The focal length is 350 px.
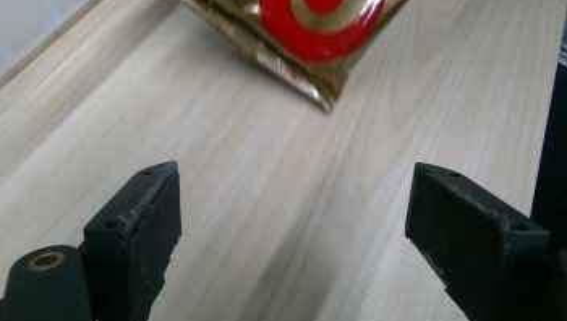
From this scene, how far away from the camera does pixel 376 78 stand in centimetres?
17.6

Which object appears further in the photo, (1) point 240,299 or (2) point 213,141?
(2) point 213,141

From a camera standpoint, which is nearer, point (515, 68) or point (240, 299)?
point (240, 299)

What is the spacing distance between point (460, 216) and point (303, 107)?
9.4 centimetres

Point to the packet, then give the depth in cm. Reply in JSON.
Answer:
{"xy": [308, 18], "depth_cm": 14.1}

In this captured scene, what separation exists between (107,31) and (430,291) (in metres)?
0.178

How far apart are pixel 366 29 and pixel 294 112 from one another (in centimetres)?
4.6

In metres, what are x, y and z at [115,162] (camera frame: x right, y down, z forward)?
(-0.066, 0.001, 0.135)

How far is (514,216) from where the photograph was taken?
7.1 centimetres

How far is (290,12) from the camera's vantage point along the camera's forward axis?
0.453ft

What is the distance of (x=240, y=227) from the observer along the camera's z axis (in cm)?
13.5

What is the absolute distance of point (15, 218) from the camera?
0.120 metres

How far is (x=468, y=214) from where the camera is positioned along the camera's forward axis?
7.7 cm

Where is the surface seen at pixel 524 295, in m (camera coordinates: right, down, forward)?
(0.046, 0.026, 0.070)

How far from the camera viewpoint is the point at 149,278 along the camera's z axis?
0.074 m

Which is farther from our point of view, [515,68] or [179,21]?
[515,68]

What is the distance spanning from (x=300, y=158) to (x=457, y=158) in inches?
2.93

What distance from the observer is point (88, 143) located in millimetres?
136
